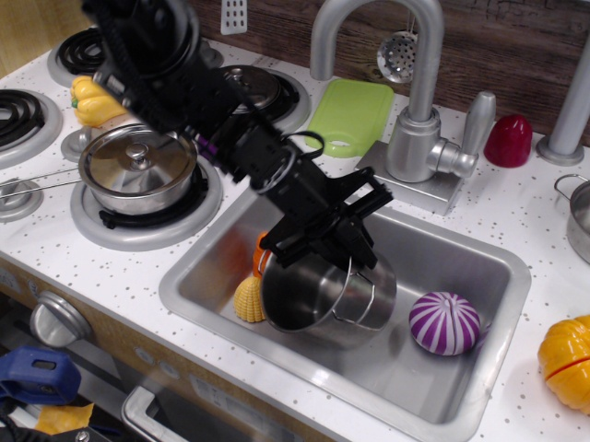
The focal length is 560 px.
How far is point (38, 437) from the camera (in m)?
0.262
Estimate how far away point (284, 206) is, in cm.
38.7
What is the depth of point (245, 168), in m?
0.362
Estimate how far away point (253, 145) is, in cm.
35.9
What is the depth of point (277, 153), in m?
0.367
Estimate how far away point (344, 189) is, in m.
0.394
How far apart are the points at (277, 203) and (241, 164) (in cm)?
4.2
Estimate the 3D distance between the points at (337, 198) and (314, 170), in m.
0.031
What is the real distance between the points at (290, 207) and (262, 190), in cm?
2.7
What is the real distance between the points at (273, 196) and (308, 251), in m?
0.063
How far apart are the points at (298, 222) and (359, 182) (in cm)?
5.1
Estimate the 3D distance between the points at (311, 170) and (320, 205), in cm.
3.0
